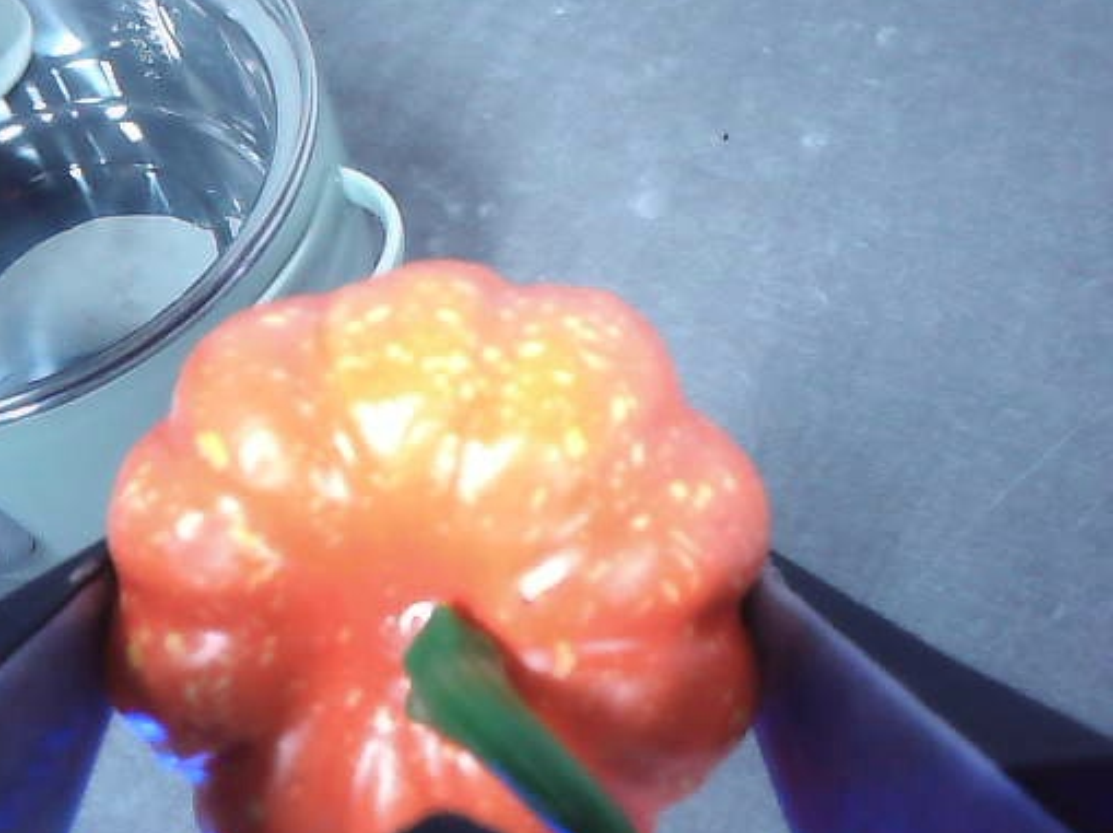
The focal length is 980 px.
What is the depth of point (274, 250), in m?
0.314
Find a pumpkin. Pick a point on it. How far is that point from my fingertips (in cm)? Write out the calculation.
Where the fingertips would meet: at (429, 560), depth ~ 13.4 cm
Pumpkin: at (436, 530), depth ~ 9.7 cm
Ahead = object depth - fingertip depth = 9.7 - 13.4 = -3.7 cm
Right of the fingertips ~ 0.1 cm
Down from the fingertips ~ -1.0 cm
Distance = sqrt(ahead**2 + right**2 + down**2) = sqrt((-3.7)**2 + 0.1**2 + (-1.0)**2) = 3.8 cm
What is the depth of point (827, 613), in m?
0.096
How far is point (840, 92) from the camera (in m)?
0.493
